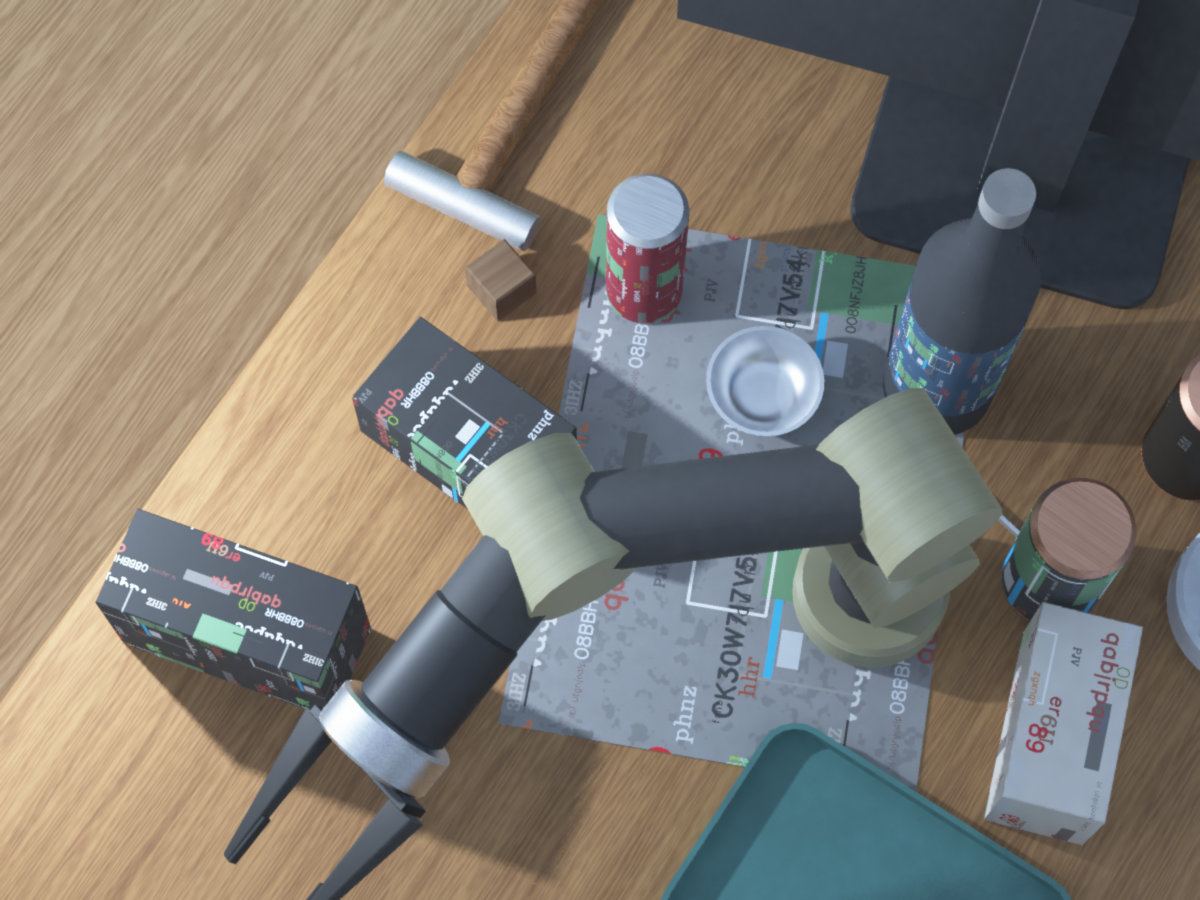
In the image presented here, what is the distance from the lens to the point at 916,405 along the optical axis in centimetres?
137.3

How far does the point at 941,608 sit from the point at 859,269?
260 millimetres

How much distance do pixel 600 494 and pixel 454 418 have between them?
0.206m

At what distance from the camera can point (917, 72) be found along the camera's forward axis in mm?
1626

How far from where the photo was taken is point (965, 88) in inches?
64.02

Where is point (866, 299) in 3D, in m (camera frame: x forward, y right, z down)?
(1.680, 0.185, -0.104)

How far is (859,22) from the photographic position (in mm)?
1589

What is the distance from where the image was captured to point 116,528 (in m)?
2.281

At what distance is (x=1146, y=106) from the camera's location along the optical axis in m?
1.578

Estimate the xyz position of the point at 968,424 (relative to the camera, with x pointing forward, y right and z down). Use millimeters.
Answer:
(1636, 249, -17)

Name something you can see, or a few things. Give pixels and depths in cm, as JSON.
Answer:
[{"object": "can", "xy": [646, 247], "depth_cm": 155.0}]

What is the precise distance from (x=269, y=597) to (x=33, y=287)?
96.1 centimetres

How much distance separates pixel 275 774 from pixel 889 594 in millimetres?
386

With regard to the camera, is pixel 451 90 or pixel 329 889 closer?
pixel 329 889

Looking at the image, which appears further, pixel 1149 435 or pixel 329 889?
pixel 1149 435

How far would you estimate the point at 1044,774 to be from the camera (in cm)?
149.2

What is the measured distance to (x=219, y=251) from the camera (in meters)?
2.378

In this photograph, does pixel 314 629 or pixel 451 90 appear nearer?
pixel 314 629
